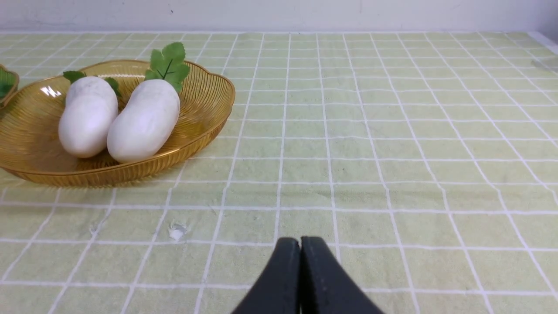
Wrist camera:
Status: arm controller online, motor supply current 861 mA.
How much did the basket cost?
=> I can't tell the basket's price from the photo.
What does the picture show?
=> A brown basket holding white, radish-like objects with green leafy tops sits on a pale tiled surface, with a dark gripper tip at the bottom edge.
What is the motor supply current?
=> The motor supply current is 861 mA.
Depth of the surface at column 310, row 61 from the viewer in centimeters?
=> 61.4cm
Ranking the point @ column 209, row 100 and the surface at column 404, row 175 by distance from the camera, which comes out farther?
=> The point @ column 209, row 100
